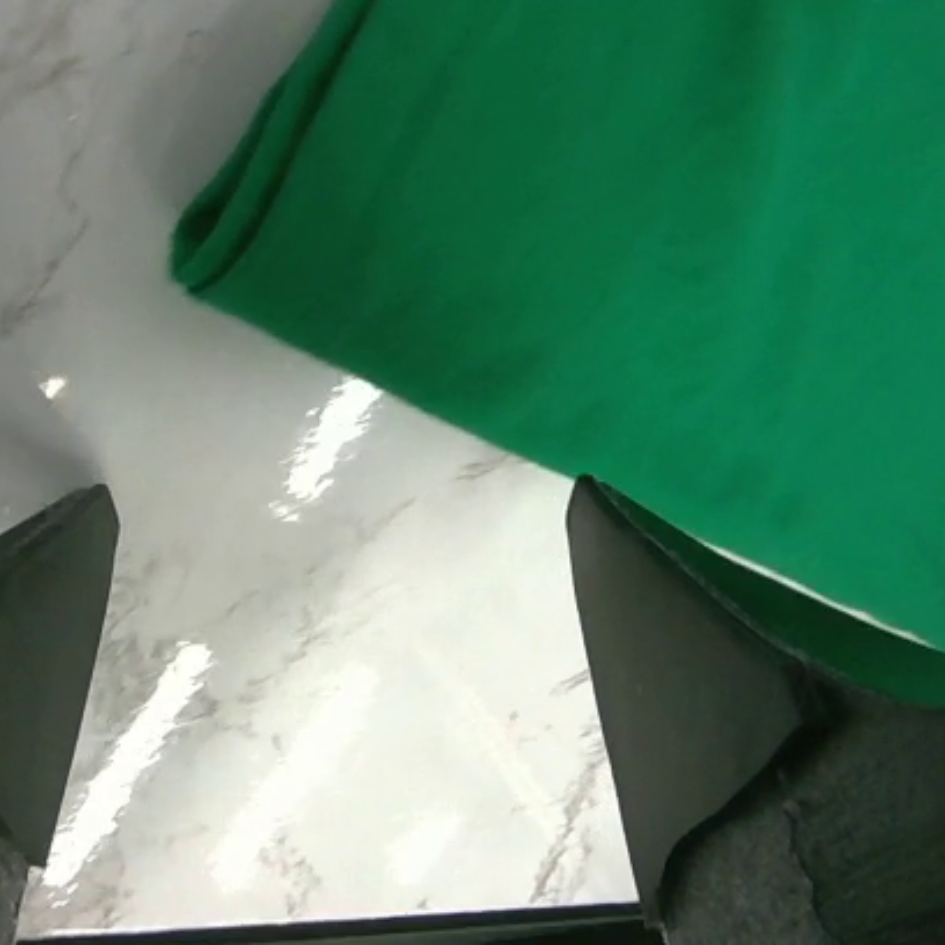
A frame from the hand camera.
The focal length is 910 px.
Query: How close are the fingertips to the green cloth near (661, 163), distance-wise in cm? A rough figure will do. Answer in JSON.
Result: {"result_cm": 9}
